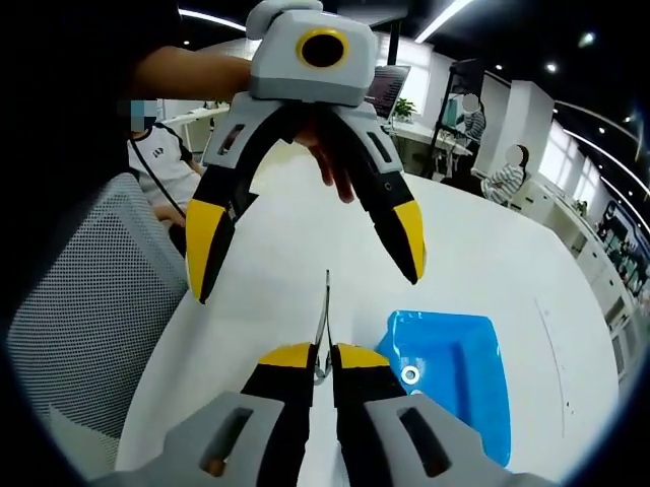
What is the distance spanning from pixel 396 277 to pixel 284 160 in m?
0.454

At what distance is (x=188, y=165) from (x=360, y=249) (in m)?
0.820

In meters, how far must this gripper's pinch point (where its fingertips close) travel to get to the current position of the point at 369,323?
0.107

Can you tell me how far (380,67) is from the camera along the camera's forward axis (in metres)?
0.596

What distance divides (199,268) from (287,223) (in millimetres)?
256

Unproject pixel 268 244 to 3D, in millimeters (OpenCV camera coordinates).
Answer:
(-82, -6, 298)

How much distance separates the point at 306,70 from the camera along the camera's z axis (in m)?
0.093

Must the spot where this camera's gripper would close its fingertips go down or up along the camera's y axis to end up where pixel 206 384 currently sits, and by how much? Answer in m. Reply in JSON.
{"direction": "down", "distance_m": 0.063}

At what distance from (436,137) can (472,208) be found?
1.362 m

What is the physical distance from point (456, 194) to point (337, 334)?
0.581 meters

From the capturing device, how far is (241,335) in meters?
0.192

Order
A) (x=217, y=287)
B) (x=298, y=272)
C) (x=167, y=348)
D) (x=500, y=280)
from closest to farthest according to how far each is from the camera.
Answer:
1. (x=167, y=348)
2. (x=217, y=287)
3. (x=298, y=272)
4. (x=500, y=280)

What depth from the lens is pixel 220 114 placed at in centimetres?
253.4

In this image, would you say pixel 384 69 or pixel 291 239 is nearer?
pixel 291 239

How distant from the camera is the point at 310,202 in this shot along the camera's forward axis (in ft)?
1.310

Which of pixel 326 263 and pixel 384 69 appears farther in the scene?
pixel 384 69

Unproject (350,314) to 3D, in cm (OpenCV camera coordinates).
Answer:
(2.7, 7.3, 22.9)

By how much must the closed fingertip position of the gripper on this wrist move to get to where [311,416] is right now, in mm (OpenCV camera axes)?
(-17, 81, 16)

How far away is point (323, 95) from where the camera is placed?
0.375 feet

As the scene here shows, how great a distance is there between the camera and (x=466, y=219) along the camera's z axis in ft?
1.451

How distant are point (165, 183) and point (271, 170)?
17.86 inches

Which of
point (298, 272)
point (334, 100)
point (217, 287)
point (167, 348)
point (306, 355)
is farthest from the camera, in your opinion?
point (298, 272)

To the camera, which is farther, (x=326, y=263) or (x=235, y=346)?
(x=326, y=263)

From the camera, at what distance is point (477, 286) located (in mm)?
278

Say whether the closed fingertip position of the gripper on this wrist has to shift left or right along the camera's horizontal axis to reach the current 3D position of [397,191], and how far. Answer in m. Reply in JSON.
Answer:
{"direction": "right", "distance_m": 0.040}

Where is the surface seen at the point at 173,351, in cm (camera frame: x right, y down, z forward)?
(-15.6, 10.6, 15.9)

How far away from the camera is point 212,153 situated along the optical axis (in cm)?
9.9
